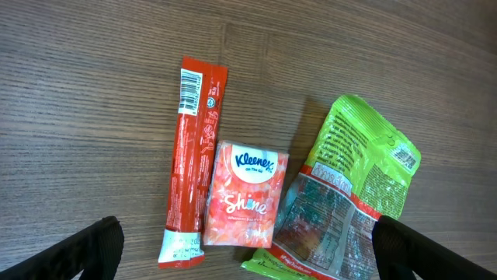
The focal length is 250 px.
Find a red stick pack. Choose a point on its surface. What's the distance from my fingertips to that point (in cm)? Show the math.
Where the fingertips would meet: at (246, 230), depth ~ 9.5 cm
Red stick pack: at (204, 76), depth ~ 18.8 cm
Ahead = object depth - fingertip depth = 18.8 - 9.5 = 9.3 cm
Right of the fingertips ~ -3.2 cm
Down from the fingertips ~ -8.1 cm
Distance = sqrt(ahead**2 + right**2 + down**2) = sqrt(9.3**2 + (-3.2)**2 + (-8.1)**2) = 12.7 cm
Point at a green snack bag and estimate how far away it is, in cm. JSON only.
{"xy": [349, 187], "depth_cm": 22.2}
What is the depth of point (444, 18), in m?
0.287
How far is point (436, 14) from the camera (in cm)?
28.2
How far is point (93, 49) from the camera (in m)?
0.165
